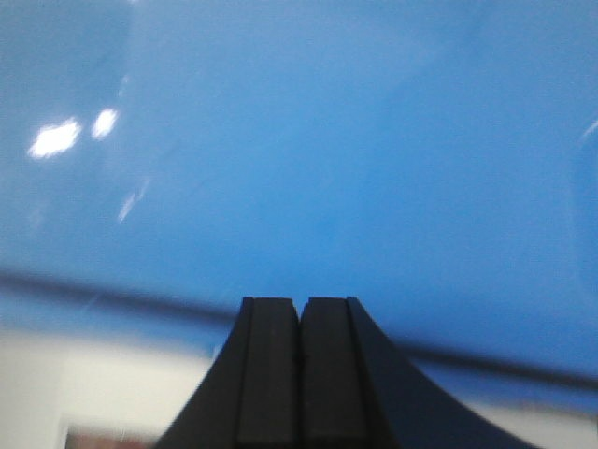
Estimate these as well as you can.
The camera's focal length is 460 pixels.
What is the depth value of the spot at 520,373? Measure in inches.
~8.5 inches
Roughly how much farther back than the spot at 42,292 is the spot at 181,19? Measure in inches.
~1.3 inches
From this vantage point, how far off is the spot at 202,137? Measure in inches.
~8.7 inches
